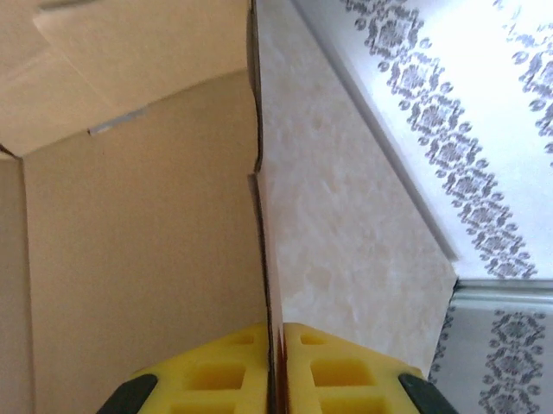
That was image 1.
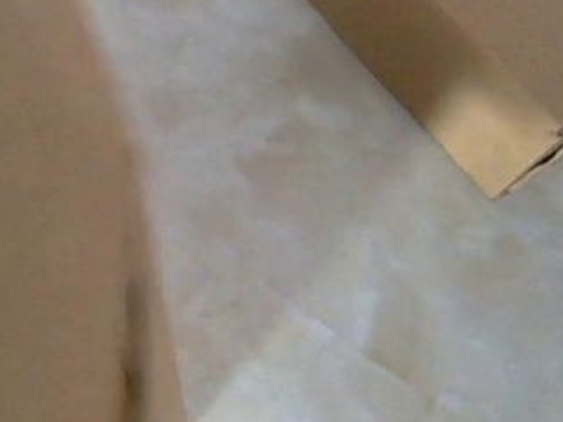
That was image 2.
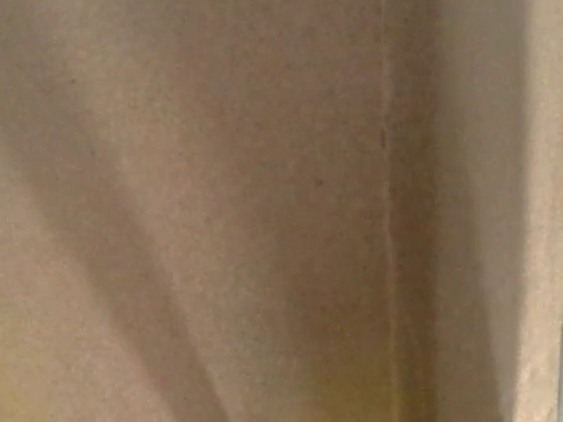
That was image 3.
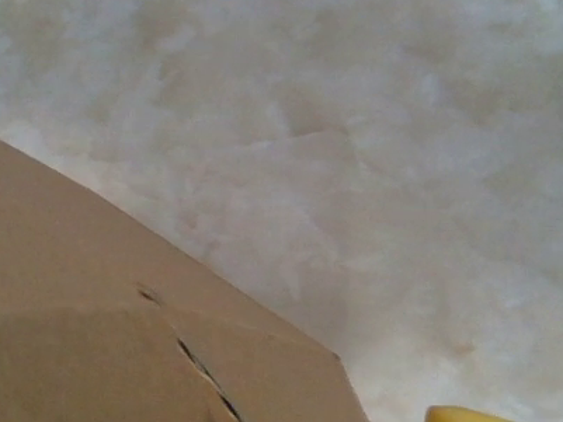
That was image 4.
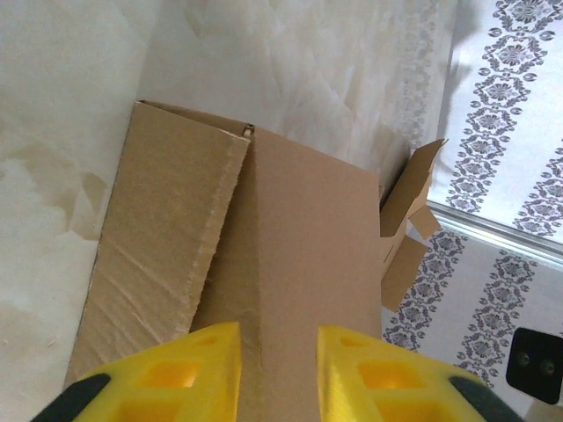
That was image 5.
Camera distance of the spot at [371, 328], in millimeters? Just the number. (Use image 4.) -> 268
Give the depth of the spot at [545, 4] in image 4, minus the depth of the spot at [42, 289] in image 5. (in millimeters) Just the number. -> 195
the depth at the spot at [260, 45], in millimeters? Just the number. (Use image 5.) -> 160
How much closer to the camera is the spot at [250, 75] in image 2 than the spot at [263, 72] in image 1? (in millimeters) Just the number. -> 48
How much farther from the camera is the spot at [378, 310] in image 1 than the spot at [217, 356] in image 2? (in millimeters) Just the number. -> 177
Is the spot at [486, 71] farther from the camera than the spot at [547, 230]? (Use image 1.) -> Nope
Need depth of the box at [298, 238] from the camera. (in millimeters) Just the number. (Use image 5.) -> 122
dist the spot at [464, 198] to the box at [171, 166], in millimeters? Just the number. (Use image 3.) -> 39
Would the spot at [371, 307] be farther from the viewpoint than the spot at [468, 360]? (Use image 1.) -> Nope
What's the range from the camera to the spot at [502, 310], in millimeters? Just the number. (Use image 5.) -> 667
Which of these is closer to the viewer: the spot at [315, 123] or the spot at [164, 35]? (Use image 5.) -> spot at [164, 35]
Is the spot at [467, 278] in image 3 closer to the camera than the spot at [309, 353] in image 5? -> Yep
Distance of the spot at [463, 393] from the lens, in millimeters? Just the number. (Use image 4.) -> 251
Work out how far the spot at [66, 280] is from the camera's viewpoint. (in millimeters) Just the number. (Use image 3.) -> 108
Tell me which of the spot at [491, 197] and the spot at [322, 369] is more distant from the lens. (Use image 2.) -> spot at [491, 197]
